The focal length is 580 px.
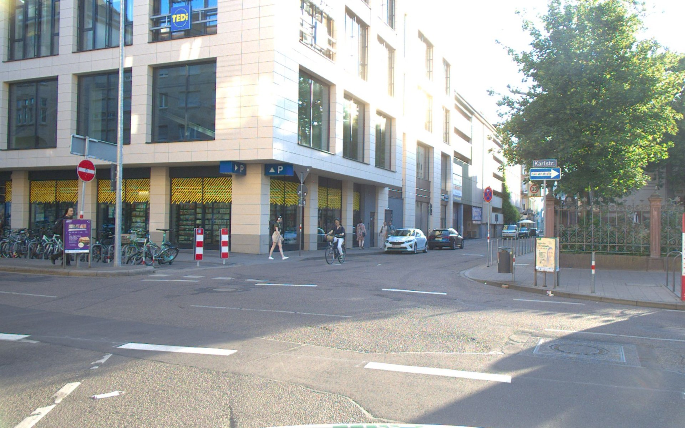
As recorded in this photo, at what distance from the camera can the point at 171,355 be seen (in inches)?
266

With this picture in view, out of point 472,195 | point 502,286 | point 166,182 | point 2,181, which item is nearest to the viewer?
point 502,286

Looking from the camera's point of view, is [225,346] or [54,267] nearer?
[225,346]

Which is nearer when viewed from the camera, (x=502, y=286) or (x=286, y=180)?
(x=502, y=286)

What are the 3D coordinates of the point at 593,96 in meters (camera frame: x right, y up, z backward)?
(10.08, 4.47, -23.64)

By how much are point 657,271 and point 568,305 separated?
8.59m

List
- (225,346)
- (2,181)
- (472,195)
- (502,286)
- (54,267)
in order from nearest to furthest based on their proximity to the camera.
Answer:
(225,346)
(502,286)
(54,267)
(2,181)
(472,195)

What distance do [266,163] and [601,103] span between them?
13.0 meters

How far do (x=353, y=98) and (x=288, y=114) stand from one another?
295 inches

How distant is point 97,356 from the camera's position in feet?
22.2

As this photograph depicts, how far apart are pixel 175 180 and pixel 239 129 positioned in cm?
515

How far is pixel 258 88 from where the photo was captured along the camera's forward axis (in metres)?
23.9

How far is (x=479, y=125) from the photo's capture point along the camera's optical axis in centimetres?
7382

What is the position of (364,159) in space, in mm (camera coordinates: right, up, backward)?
(982, 2864, -33823)

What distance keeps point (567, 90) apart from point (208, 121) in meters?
37.5

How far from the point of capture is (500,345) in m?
7.51

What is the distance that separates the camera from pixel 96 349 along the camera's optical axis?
23.4ft

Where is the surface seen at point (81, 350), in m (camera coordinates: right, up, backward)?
(-3.27, -1.64, -7.06)

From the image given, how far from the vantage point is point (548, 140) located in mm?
22571

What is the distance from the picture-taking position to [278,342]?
24.4 ft

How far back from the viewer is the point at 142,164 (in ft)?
85.9

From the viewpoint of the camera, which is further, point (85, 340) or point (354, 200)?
point (354, 200)

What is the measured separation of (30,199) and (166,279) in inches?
787
